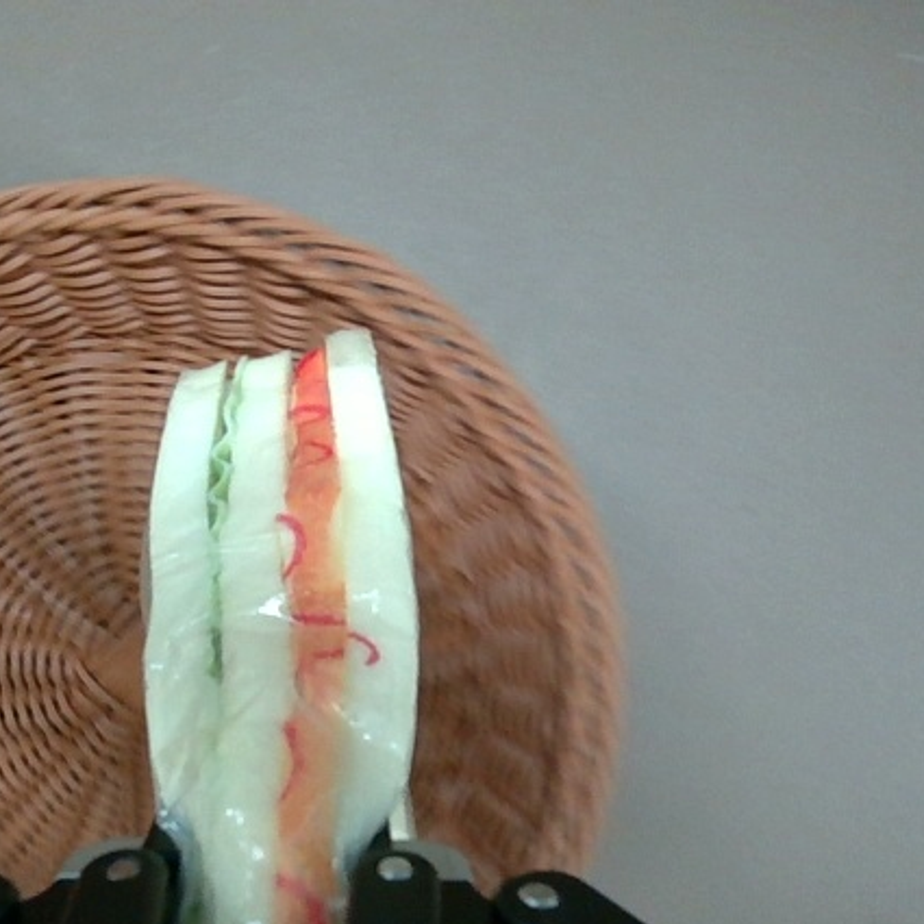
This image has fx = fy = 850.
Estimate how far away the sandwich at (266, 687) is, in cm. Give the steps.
Real size ≈ 4.4 cm
Edges: (146, 687), (418, 687)
Size in pixels = 418 - 146 = 272 px
Depth = focal length · real size / size in pixels = 850 · 4.4 / 272 = 13.8 cm
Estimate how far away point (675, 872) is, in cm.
31.1
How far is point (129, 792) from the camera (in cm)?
29.2
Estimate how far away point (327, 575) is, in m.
0.140
